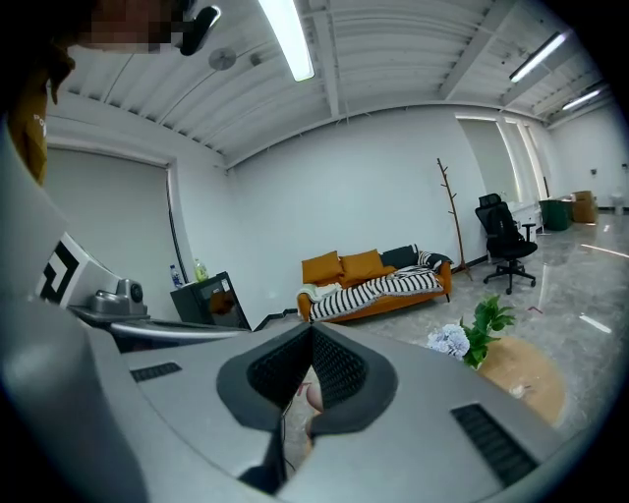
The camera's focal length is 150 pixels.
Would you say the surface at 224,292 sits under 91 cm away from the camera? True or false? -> false
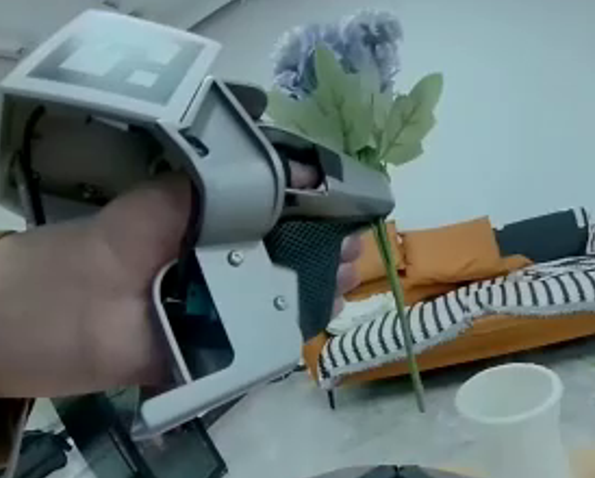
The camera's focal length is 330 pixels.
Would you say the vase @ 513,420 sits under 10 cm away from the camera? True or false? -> false
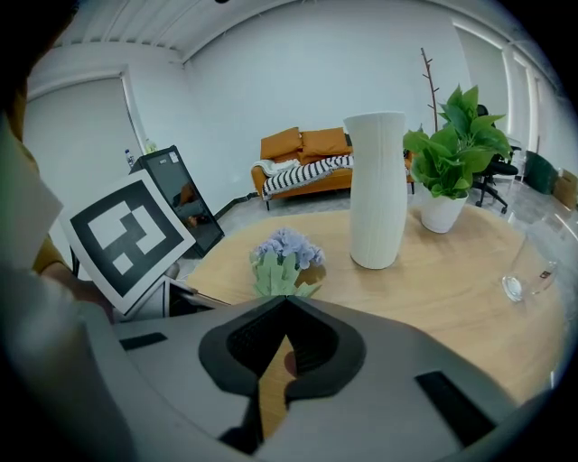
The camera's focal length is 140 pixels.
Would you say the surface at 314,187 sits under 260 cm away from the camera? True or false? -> true
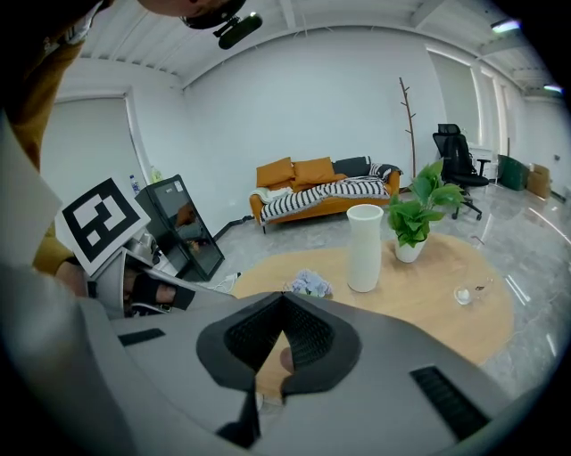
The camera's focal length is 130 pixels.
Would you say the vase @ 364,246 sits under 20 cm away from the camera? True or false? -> false
